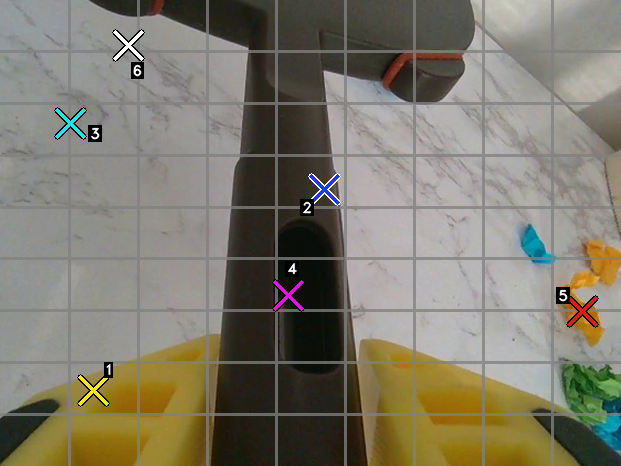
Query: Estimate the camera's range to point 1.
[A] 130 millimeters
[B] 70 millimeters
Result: B
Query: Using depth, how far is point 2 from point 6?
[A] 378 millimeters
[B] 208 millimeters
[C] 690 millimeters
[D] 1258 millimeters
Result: B
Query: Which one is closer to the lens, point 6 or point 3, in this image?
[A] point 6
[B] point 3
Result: B
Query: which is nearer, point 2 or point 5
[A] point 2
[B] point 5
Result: A
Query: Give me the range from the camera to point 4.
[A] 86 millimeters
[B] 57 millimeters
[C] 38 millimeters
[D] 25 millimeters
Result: A
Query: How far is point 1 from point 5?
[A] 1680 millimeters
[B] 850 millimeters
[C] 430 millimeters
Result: C
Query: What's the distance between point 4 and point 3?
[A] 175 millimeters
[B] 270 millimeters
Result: A
